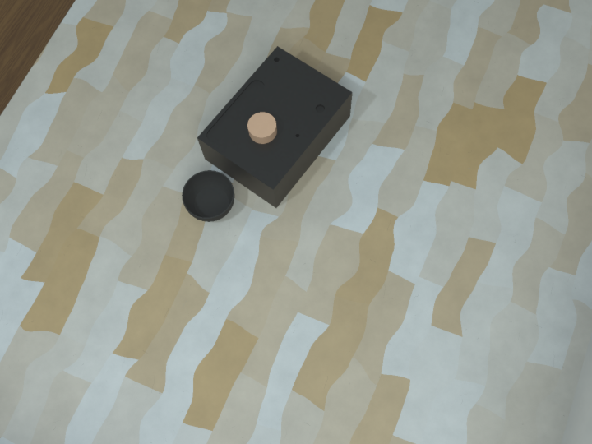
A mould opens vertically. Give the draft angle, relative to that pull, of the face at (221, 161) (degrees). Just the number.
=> 0
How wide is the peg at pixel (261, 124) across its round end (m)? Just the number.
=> 0.045
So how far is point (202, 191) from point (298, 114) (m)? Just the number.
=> 0.203
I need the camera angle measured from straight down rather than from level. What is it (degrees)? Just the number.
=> 20
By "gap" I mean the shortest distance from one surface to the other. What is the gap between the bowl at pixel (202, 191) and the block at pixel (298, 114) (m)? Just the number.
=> 0.014
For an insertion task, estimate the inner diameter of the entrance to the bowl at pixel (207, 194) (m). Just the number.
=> 0.080
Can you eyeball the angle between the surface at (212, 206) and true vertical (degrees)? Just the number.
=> 90
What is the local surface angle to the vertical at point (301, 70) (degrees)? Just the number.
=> 90
